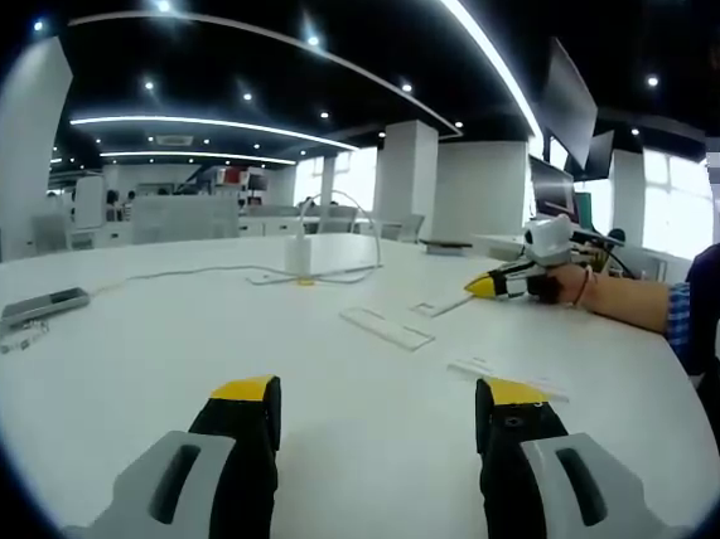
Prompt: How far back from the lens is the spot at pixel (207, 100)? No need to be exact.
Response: 319 cm

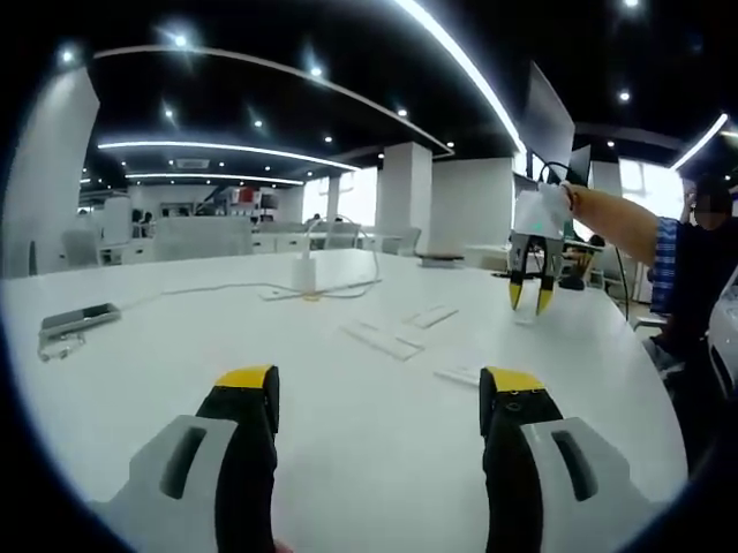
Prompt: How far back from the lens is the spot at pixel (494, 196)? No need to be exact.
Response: 416 cm

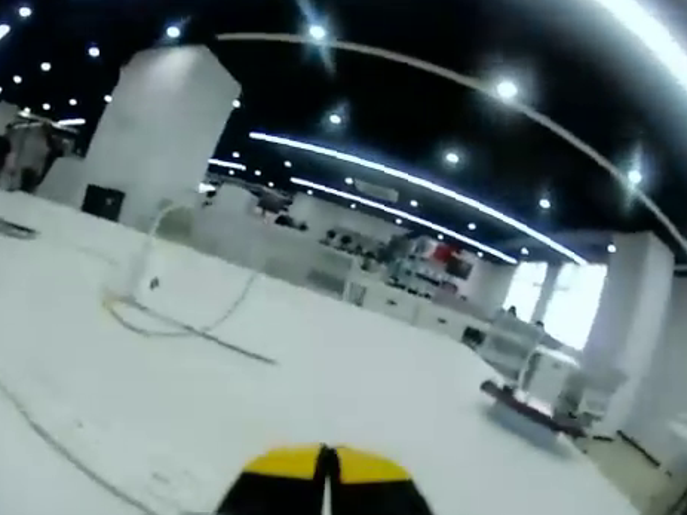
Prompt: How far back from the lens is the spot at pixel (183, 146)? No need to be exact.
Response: 302 cm

